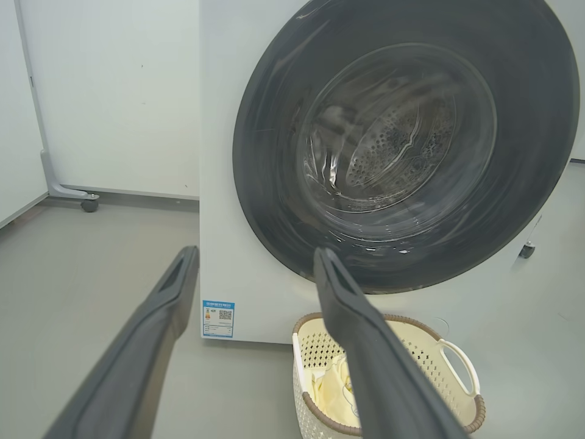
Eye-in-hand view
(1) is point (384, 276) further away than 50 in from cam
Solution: No
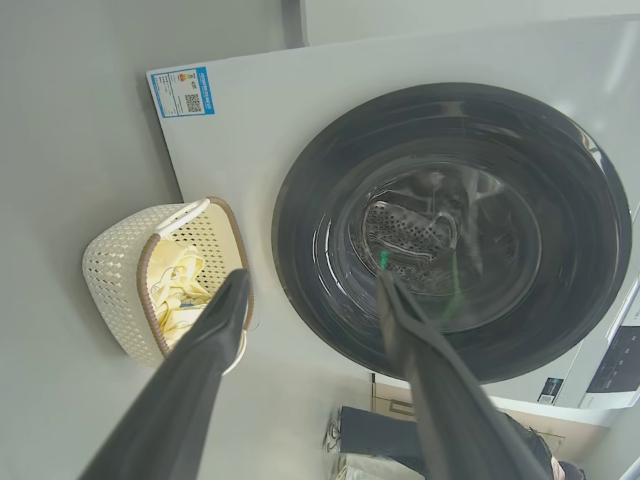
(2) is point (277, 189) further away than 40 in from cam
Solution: No
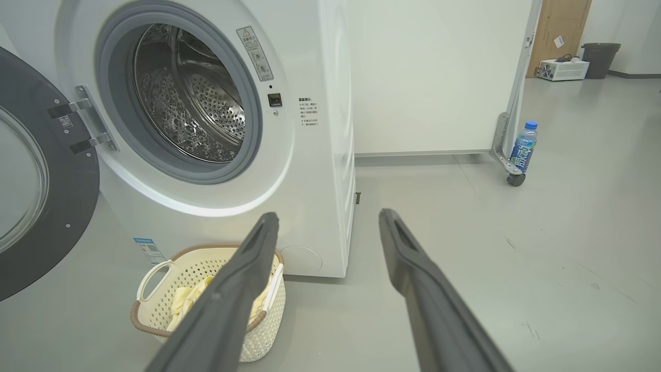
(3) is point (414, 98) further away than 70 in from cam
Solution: No
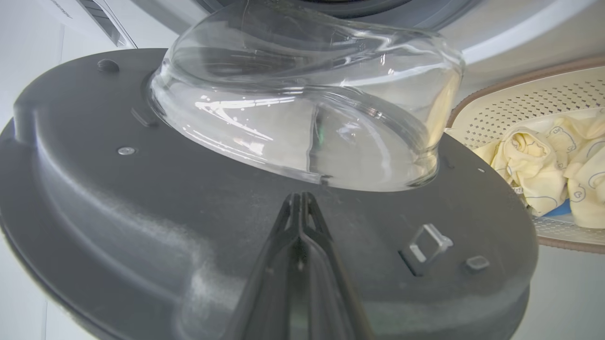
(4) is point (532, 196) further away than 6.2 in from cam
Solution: Yes
